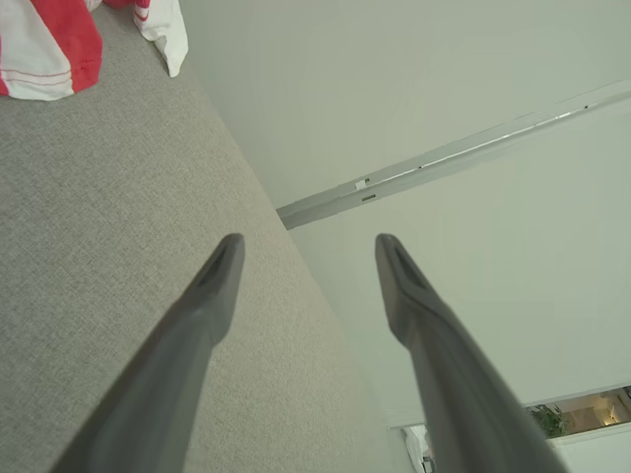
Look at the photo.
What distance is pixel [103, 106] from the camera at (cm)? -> 22.8 centimetres
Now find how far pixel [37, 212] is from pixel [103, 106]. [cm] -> 10.5 centimetres
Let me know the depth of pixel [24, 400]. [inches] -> 5.5 inches
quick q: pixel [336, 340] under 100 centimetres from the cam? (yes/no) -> Yes
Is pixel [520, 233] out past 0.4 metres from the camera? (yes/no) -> Yes
